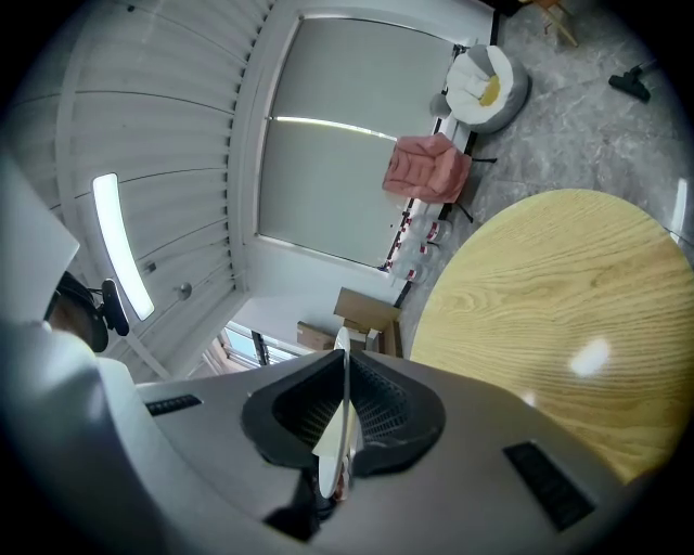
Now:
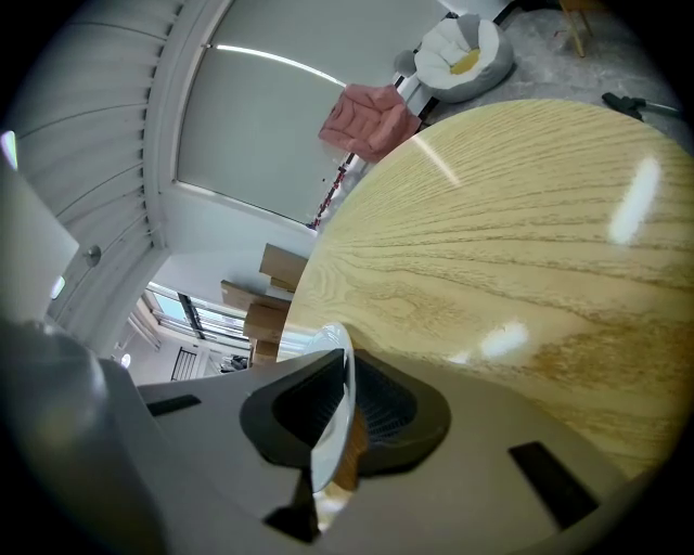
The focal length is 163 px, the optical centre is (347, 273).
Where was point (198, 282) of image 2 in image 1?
[275, 322]
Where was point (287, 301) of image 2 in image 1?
[359, 342]
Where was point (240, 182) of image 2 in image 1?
[315, 235]
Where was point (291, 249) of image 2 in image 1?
[364, 292]
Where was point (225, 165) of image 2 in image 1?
[300, 220]
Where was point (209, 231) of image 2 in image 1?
[289, 277]
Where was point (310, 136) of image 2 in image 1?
[374, 189]
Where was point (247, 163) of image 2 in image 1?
[320, 217]
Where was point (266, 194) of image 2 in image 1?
[338, 244]
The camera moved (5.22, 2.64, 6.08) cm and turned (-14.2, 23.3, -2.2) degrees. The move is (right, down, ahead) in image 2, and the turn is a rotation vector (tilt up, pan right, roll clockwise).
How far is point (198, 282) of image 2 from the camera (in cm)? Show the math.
In image 1: (275, 322)
Lens distortion: too large to triangulate
Estimated depth: about 205.9 cm
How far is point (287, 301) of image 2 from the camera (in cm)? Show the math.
In image 1: (359, 342)
Lens distortion: small
Without the rotation = (359, 342) rotated by (14.2, -23.3, 2.2) degrees = (290, 299)
Shift in x = 290 - 287 = 3 px, too small to triangulate
Estimated depth: about 231.9 cm
